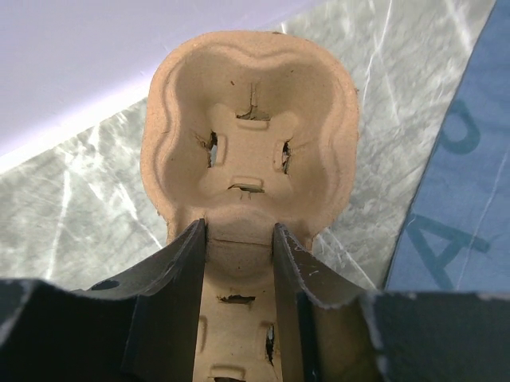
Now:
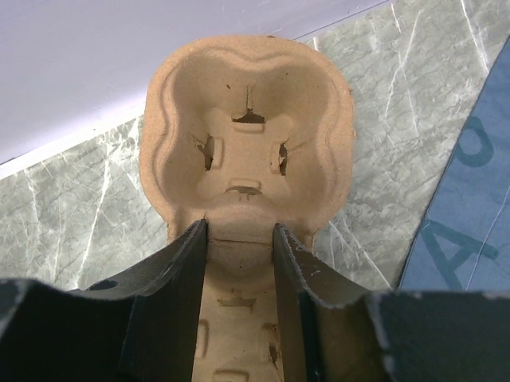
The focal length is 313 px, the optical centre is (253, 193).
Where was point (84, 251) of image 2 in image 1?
[46, 270]
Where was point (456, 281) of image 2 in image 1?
[446, 279]
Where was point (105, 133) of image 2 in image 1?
[64, 141]
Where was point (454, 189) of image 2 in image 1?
[440, 180]
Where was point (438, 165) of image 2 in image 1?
[422, 155]
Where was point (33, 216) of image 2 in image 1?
out of view
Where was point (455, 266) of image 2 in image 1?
[444, 262]
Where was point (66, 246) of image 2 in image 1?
[27, 265]
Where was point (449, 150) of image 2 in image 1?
[433, 138]
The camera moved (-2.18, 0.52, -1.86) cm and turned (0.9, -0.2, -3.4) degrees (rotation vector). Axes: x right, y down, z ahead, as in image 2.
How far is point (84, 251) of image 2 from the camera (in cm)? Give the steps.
Match in image 1: (46, 270)
Lens distortion: small
Corrected for the turn = (46, 270) rotated by (-0.9, 0.2, 3.4) degrees = (42, 263)
Parallax in x = 42 - 84 = -42 px
Pixels from centre = 42 - 253 = -211 px
Depth = (focal length · move right - pixels from centre · move ahead) / parallax = (313 · (-2.18) - (-211) · (-1.86)) / (-42) = (-682.34 - 392.46) / (-42) = -1074.8 / (-42) = 25.6 cm
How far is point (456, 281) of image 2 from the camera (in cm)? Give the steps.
Match in image 1: (446, 279)
Lens distortion: small
Corrected for the turn = (446, 279) rotated by (-0.9, 0.2, 3.4) degrees = (443, 296)
Parallax in y = 296 - 281 = 15 px
Pixels from centre = 296 - 193 = 103 px
Depth = (focal length · move down - pixels from centre · move ahead) / parallax = (313 · 0.52 - 103 · (-1.86)) / 15 = (162.76 - (-191.58)) / 15 = 354.34 / 15 = 23.6 cm
